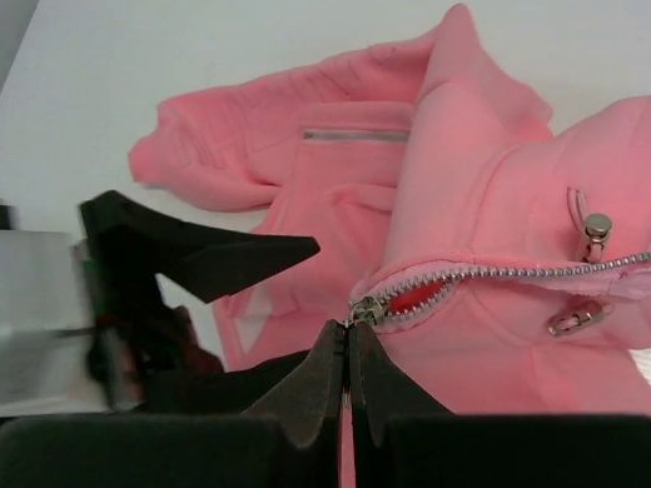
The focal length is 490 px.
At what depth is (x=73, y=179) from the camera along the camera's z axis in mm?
641

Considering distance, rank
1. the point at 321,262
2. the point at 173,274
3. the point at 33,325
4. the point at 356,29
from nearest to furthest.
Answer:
the point at 33,325 → the point at 173,274 → the point at 321,262 → the point at 356,29

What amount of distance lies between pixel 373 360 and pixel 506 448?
0.07 m

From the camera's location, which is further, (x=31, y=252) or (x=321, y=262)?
(x=321, y=262)

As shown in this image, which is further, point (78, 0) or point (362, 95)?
point (78, 0)

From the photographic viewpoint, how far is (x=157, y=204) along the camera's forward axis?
570 mm

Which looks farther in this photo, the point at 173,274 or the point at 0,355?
the point at 173,274

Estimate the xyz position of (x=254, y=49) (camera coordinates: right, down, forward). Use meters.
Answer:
(-0.084, -0.230, 0.592)

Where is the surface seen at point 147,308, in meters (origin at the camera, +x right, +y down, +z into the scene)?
(-0.083, 0.030, 0.233)

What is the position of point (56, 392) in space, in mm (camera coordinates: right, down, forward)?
(-94, 52, 176)

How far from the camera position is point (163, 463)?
3.3 centimetres

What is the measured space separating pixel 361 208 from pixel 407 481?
0.39 m

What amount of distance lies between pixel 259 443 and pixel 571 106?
492mm

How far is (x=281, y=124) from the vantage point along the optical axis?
50.1 centimetres

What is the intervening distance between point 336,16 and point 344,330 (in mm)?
515

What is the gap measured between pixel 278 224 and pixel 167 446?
1.375 feet

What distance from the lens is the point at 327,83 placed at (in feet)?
1.56

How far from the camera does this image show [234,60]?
1.960 feet

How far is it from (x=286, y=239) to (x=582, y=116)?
1.065 ft

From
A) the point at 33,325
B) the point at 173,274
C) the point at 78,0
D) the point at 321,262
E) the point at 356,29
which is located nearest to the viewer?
the point at 33,325

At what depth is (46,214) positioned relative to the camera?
641 mm

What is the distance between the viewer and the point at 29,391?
6.55 inches

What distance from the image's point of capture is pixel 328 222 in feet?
1.39
